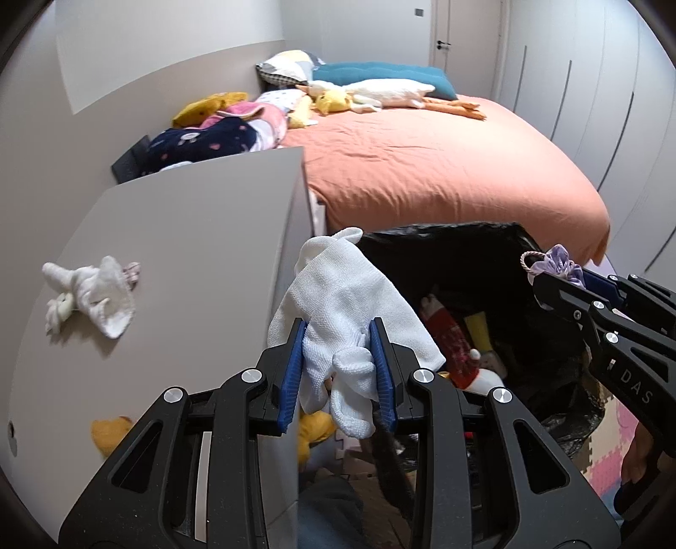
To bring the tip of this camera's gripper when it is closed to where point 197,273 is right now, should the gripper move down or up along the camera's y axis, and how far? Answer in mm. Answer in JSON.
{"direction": "up", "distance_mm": 30}

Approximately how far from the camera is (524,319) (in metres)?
0.371

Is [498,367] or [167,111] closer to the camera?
[498,367]

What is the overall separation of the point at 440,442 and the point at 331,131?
4.065ft

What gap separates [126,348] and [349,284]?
233mm

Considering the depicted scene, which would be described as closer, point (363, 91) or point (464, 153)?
point (464, 153)

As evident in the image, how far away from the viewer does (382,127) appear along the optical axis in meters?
1.112

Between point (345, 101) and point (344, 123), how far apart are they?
22.2 cm

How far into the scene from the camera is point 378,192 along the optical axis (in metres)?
0.811

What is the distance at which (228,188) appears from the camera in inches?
12.97

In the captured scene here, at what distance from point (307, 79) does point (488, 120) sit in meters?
1.214

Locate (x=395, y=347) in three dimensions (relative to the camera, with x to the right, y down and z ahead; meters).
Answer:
(0.021, 0.030, 0.094)

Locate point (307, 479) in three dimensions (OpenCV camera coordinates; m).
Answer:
(-0.105, 0.691, 0.645)

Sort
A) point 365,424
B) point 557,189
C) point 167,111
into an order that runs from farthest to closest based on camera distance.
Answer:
1. point 557,189
2. point 167,111
3. point 365,424

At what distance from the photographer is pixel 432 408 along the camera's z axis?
6.2cm

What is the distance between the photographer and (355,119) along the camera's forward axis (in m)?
1.187

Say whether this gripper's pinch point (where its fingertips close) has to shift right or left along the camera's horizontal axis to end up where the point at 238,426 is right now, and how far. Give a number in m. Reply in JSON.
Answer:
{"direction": "left", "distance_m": 0.026}

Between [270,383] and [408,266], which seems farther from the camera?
[408,266]

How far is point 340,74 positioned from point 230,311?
1850mm

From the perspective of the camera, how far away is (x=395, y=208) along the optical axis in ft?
2.700

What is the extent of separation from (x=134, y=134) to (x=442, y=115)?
58.85 inches

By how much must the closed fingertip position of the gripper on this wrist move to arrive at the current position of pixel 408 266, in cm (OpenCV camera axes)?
(10.3, -3.8, 24.9)

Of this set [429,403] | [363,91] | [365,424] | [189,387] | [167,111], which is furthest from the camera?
[363,91]

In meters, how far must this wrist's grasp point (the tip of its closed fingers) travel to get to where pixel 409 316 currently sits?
0.038

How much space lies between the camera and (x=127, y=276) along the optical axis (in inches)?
8.73

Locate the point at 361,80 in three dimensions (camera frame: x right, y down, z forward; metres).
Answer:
(0.148, -1.261, 1.406)

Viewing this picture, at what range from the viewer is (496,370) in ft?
1.246
